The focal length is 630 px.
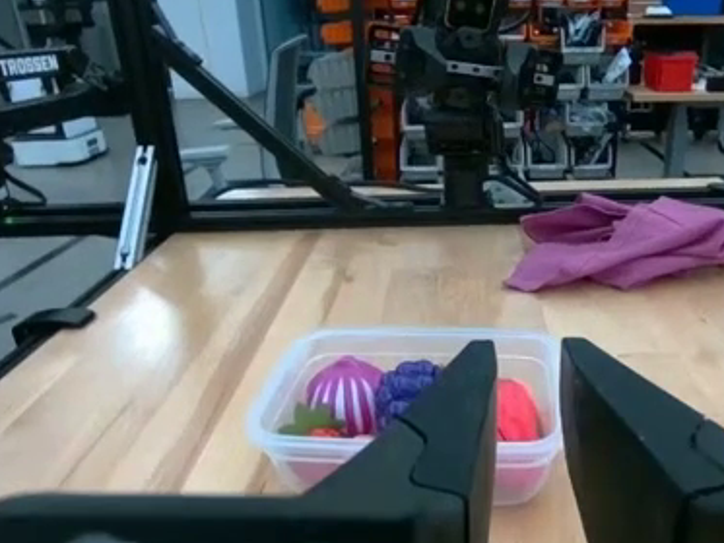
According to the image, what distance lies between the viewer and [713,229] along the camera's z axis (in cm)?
55.3

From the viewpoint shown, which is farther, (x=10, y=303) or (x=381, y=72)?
(x=10, y=303)

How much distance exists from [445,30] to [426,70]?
0.218 ft

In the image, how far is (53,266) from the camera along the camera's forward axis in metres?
3.166

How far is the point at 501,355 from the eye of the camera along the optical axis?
40.6cm

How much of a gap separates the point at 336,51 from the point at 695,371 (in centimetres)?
247.1

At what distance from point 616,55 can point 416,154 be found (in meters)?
0.794

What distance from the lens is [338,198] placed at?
2.581 feet

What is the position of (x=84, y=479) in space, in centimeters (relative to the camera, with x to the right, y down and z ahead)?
(-15.9, 12.2, 39.9)

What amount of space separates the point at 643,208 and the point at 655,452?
25.06 inches

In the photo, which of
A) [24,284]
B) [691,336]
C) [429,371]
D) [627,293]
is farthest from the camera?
[24,284]

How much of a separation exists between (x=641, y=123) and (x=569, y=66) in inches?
86.62

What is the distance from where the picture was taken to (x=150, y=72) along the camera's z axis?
28.86 inches

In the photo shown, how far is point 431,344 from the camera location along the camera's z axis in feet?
1.373

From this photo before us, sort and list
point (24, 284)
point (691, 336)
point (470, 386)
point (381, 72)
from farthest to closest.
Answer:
point (24, 284) → point (381, 72) → point (691, 336) → point (470, 386)

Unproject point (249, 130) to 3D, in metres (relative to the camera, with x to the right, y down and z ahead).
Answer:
(-0.128, -0.165, 0.762)

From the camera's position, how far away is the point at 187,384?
48.8 centimetres

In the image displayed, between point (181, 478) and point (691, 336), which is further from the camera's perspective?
point (691, 336)

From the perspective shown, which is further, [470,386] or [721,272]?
[721,272]

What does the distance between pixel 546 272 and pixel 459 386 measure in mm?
531

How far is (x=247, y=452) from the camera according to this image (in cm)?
40.5

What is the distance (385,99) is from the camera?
2.615 metres

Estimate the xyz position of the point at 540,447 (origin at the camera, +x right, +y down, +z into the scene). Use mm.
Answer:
(90, 88, 307)
